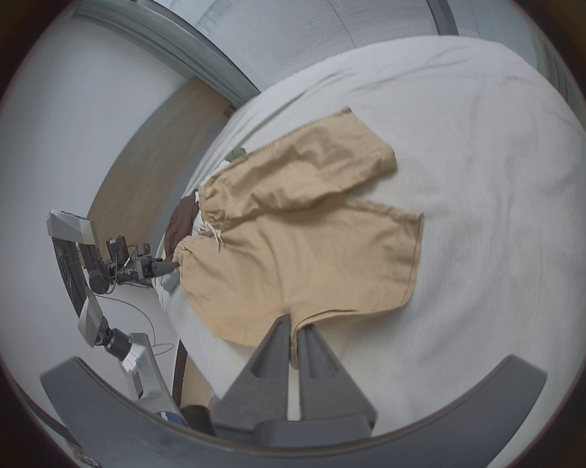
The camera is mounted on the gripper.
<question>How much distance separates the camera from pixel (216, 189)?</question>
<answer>39.9 cm.</answer>
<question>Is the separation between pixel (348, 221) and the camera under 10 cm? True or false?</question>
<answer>False.</answer>
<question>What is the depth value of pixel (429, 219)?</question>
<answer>14.0 cm.</answer>
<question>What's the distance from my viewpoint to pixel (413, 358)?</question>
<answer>10.3 cm.</answer>
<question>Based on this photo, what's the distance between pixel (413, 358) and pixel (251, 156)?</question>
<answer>50.7 cm.</answer>
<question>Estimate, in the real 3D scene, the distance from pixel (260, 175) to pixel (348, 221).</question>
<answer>24.6 cm.</answer>
